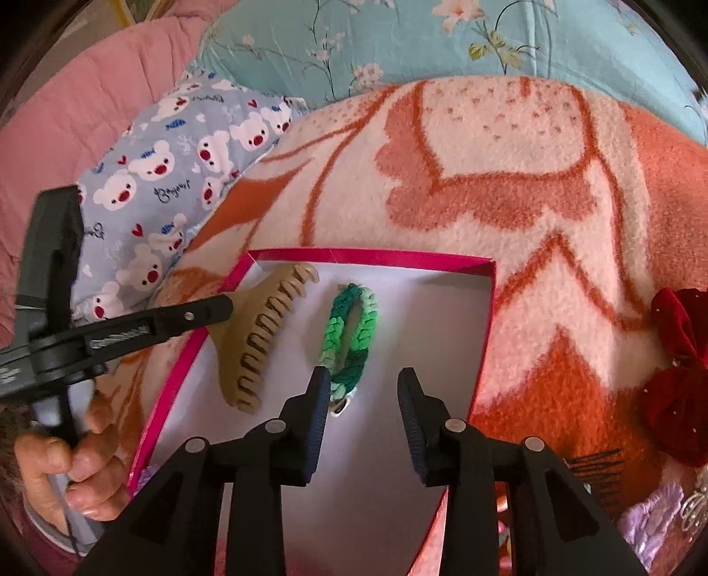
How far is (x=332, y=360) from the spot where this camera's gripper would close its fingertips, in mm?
32

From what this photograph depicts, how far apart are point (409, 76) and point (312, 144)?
0.562ft

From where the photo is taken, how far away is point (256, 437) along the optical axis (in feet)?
0.237

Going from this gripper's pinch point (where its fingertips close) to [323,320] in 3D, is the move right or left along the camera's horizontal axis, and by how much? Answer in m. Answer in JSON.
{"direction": "left", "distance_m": 0.026}

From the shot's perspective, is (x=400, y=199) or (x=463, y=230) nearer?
(x=463, y=230)

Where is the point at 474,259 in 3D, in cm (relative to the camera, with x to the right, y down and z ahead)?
(6.5, -2.5, 14.4)

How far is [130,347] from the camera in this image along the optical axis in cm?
8.4

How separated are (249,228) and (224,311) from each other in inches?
6.64

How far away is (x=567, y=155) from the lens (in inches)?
6.81

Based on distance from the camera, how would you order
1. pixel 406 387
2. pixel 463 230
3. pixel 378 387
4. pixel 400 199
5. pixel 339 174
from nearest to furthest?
1. pixel 406 387
2. pixel 378 387
3. pixel 463 230
4. pixel 400 199
5. pixel 339 174

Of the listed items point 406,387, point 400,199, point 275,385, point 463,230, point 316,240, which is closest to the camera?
point 406,387

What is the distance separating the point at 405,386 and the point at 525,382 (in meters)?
0.076

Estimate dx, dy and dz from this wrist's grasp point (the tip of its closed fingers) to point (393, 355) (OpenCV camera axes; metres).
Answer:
(0.018, -0.007, 0.025)

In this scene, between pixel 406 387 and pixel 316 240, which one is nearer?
pixel 406 387

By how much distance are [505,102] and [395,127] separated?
0.137 m

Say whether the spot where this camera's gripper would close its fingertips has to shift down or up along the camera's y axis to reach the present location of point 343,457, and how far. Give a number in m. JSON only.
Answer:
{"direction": "down", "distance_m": 0.045}

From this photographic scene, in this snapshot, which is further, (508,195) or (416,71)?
(416,71)

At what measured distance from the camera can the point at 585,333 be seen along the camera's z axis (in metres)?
0.125

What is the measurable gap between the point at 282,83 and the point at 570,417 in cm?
58.1

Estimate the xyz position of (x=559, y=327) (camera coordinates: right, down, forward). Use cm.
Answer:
(12.1, 1.4, 13.3)

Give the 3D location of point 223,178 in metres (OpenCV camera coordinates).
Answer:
(-0.218, -0.200, 0.363)

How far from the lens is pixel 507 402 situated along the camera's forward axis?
0.401ft

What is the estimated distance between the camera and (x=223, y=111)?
31.7 cm

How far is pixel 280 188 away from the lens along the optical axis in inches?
12.71

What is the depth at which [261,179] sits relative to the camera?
1.191 ft

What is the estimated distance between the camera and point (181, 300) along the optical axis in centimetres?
27.9

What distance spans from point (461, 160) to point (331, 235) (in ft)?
0.476
